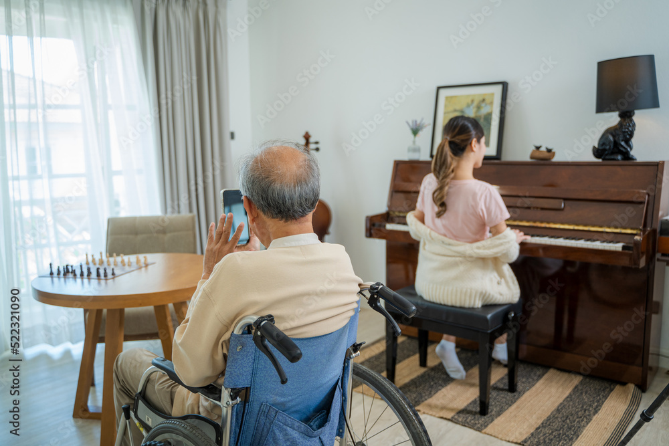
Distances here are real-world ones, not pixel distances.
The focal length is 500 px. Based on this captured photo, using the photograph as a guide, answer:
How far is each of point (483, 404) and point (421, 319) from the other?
0.45 metres

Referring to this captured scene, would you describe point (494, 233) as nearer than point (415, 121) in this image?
Yes

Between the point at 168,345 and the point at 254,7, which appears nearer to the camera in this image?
the point at 168,345

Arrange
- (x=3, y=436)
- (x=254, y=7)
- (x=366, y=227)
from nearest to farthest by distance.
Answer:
(x=3, y=436), (x=366, y=227), (x=254, y=7)

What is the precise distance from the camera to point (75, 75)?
3.19 m

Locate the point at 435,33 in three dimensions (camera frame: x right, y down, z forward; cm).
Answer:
(68, -129, 336)

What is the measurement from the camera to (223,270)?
108 centimetres

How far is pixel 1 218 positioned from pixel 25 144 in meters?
0.47

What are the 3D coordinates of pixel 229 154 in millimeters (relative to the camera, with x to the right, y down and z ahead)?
(-857, -561, 4031)

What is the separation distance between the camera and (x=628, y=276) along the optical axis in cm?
241

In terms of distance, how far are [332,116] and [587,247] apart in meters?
2.30

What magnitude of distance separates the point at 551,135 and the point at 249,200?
237cm

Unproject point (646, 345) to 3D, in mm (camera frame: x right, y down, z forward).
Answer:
(1493, 585, 2369)

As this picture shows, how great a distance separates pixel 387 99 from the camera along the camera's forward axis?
3.66 metres

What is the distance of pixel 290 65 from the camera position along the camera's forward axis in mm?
4215

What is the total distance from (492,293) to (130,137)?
2.68 m

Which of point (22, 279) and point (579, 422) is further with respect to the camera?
point (22, 279)

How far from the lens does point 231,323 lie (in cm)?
110

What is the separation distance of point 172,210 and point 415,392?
7.48ft

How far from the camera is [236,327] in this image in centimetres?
106

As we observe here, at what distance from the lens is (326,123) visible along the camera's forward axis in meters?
4.05

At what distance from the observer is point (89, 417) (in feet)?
7.39

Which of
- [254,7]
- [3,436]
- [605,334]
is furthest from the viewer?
[254,7]
